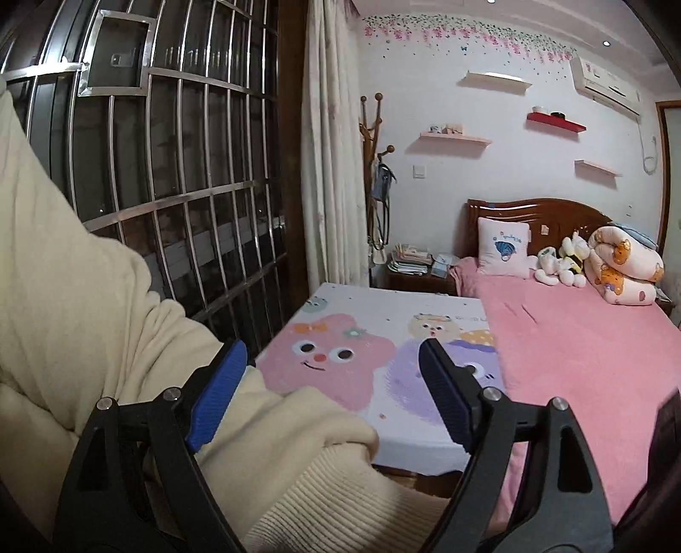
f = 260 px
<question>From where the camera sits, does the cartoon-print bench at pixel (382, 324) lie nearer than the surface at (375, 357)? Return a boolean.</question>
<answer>False</answer>
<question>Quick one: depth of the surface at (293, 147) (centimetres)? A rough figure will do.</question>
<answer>The camera is 112 centimetres from the surface at (293, 147).</answer>
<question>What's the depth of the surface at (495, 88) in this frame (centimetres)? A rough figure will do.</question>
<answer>The camera is 126 centimetres from the surface at (495, 88).</answer>
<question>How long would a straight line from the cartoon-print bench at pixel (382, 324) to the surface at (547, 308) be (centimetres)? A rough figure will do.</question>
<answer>Somewhere around 92 centimetres.</answer>
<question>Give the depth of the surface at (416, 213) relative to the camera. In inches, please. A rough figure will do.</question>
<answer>Roughly 70 inches.</answer>
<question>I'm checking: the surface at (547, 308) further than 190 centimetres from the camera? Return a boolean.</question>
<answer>False</answer>
